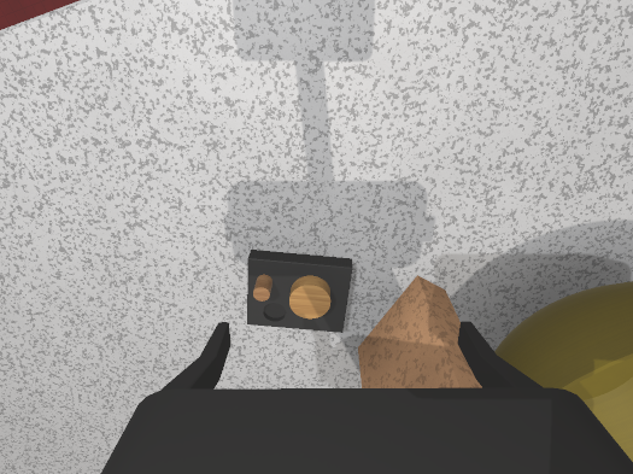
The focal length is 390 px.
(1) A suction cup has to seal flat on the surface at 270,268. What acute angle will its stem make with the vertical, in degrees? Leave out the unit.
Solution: 1
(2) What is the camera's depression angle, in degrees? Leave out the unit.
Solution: 62
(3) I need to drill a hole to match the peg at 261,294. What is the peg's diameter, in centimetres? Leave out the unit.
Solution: 1
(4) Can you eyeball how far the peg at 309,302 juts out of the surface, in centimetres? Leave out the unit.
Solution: 1
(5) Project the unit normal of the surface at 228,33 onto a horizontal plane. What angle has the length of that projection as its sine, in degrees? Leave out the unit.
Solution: 0
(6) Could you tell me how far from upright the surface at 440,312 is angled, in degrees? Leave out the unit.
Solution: 0
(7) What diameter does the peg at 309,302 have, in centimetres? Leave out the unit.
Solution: 3
